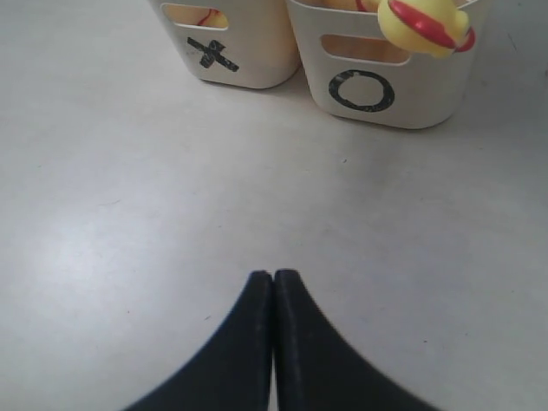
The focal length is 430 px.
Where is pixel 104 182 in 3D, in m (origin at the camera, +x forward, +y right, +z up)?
(0.492, -0.194, 0.027)

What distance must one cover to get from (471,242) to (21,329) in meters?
0.420

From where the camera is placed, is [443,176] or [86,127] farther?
[86,127]

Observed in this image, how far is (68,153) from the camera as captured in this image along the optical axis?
53.1cm

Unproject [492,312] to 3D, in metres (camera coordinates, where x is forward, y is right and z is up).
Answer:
(0.332, 0.166, -0.081)

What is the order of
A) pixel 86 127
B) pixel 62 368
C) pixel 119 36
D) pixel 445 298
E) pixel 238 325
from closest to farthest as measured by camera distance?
1. pixel 238 325
2. pixel 445 298
3. pixel 62 368
4. pixel 86 127
5. pixel 119 36

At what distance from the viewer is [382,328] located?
34.3 centimetres

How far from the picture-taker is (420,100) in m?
0.384

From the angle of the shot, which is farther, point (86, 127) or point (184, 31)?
point (86, 127)

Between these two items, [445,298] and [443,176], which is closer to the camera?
[445,298]

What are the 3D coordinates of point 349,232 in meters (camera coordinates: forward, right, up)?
(0.390, 0.069, -0.025)

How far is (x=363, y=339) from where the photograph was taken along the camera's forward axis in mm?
342

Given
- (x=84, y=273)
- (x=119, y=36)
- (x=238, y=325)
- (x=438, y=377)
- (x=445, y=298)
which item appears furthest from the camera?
(x=119, y=36)

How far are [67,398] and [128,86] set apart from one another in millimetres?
382

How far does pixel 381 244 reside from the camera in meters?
0.378

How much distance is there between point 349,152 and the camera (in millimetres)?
435

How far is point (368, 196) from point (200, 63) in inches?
9.97

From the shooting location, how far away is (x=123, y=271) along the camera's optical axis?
1.391 ft

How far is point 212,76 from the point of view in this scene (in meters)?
0.512

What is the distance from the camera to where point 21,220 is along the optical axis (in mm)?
491

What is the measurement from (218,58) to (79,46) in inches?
12.01

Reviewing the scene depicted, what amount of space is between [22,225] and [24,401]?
19.4 centimetres

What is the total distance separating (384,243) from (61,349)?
307 millimetres
